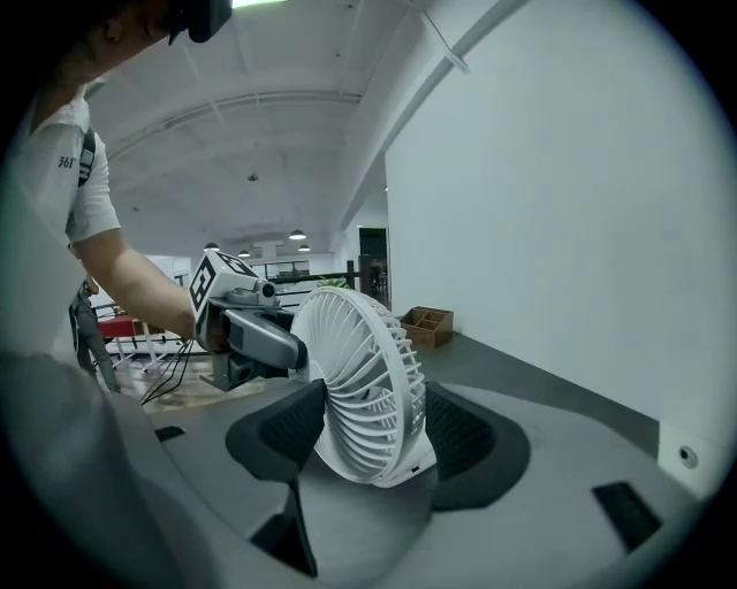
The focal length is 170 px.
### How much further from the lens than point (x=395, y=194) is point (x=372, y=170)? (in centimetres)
41

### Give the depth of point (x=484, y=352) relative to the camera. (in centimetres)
57

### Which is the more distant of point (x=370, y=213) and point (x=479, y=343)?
point (x=370, y=213)

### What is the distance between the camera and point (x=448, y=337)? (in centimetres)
71

